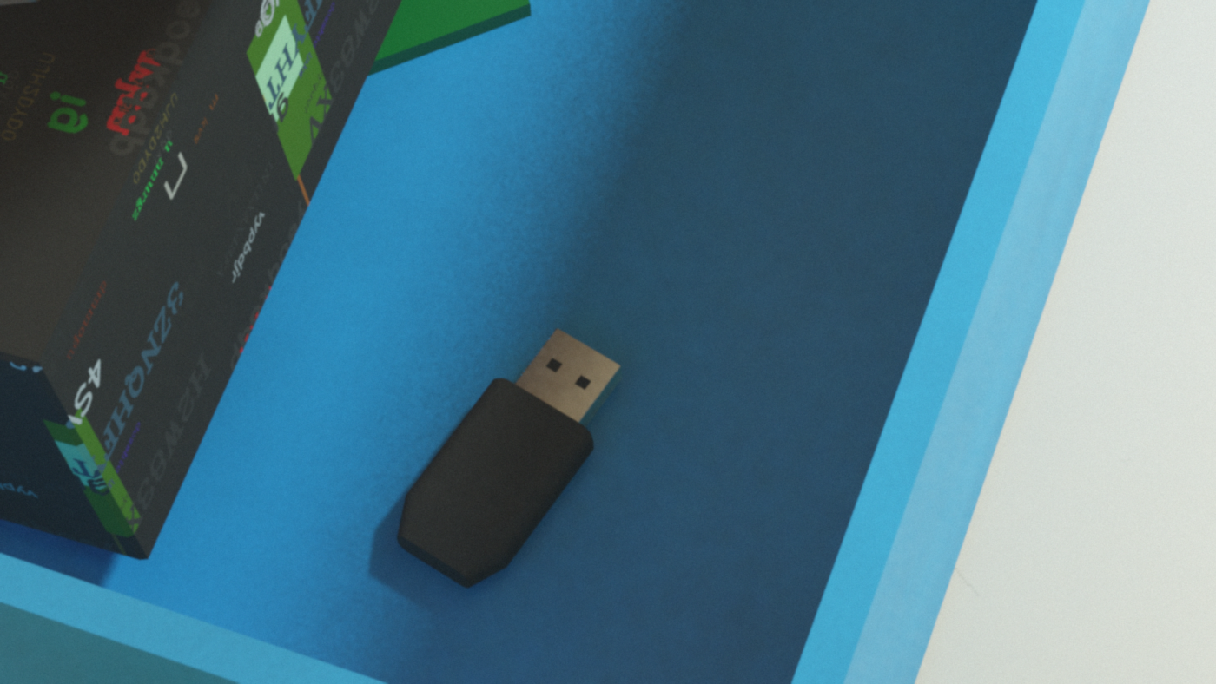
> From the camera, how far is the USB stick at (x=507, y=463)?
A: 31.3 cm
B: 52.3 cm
B
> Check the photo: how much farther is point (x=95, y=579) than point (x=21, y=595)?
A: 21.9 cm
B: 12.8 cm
B
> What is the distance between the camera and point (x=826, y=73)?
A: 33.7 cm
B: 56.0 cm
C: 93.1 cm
B
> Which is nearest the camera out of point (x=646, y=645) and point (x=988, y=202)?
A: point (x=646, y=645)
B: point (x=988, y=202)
B
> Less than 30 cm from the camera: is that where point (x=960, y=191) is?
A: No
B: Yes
A
